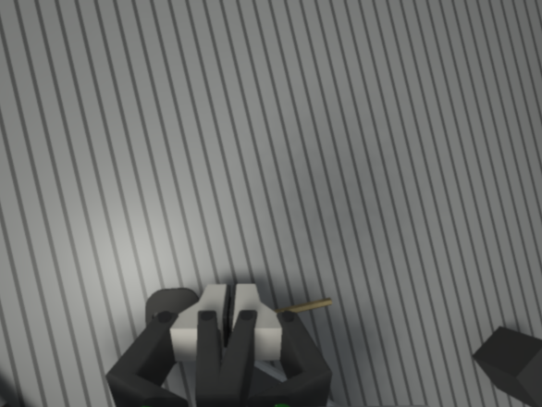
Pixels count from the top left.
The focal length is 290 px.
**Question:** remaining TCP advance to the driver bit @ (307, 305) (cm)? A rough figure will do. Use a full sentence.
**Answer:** To be level with the driver bit @ (307, 305), the gripper must still advance 1 centimetre.

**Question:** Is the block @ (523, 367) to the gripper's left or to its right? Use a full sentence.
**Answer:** In the photo, the block @ (523, 367) is found to the right of the gripper.

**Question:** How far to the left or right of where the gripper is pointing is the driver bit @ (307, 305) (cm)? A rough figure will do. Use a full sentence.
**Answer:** I need to move sideways to line up with the driver bit @ (307, 305), and the move is 4 centimetres to the right.

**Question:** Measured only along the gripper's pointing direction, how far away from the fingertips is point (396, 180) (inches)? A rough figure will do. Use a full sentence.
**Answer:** Only counting the approach direction, point (396, 180) is forward of the fingertip plane by 2 inches.

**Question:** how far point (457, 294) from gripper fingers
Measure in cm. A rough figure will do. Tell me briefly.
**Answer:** Point (457, 294) sits 13 centimetres from the gripper's fingertips.

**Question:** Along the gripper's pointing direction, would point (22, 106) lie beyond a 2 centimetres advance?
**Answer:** Yes

